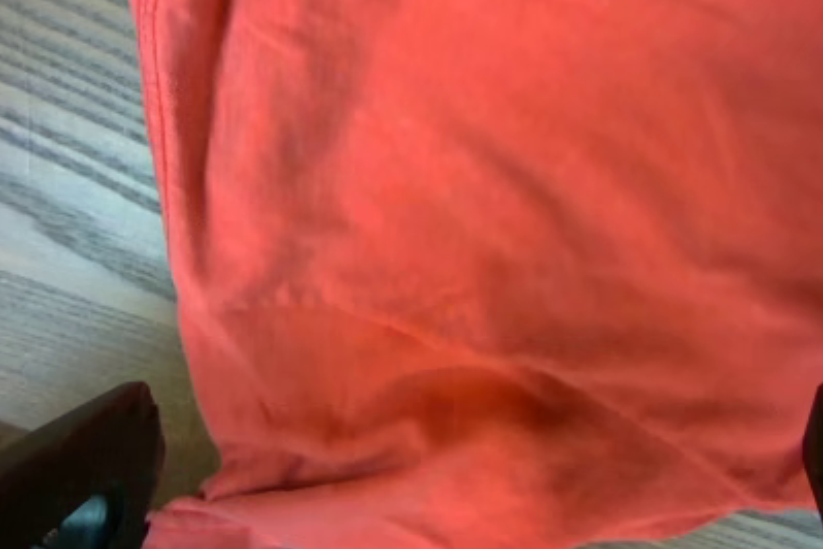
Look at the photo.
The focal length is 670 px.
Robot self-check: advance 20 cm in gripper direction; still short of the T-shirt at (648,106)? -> no
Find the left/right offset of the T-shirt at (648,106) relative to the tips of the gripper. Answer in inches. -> 1.8 in right
